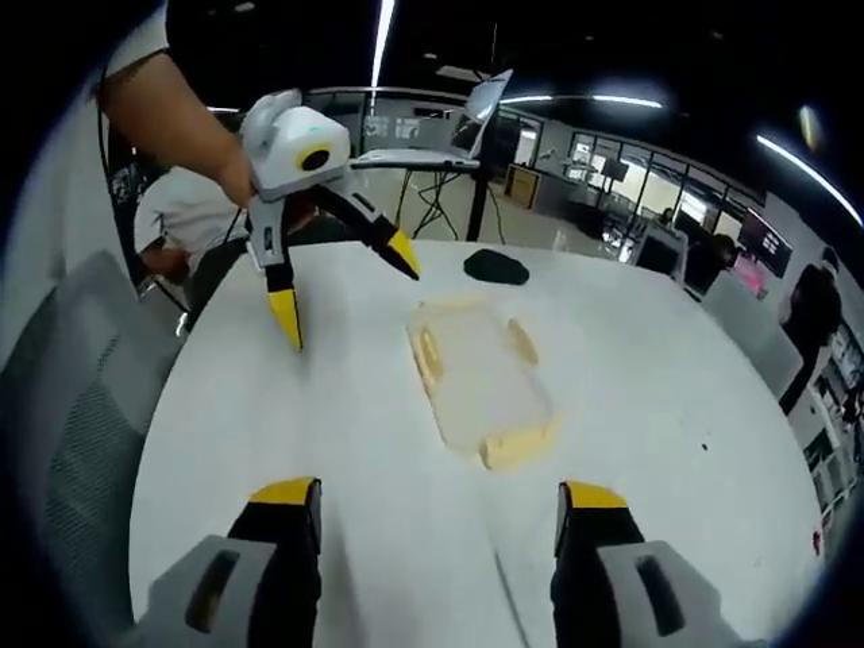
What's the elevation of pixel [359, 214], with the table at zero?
Roughly 122 millimetres.
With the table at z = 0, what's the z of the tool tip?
Roughly 69 millimetres.
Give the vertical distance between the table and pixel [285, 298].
Roughly 75 millimetres.
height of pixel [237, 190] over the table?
Roughly 156 millimetres.
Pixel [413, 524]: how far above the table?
Roughly 0 millimetres.
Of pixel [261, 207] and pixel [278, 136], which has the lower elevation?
Pixel [261, 207].
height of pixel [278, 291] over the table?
Roughly 81 millimetres.
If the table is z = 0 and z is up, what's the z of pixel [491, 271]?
Roughly 16 millimetres.
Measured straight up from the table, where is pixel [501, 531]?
Roughly 0 millimetres.
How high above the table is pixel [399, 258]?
Roughly 85 millimetres.
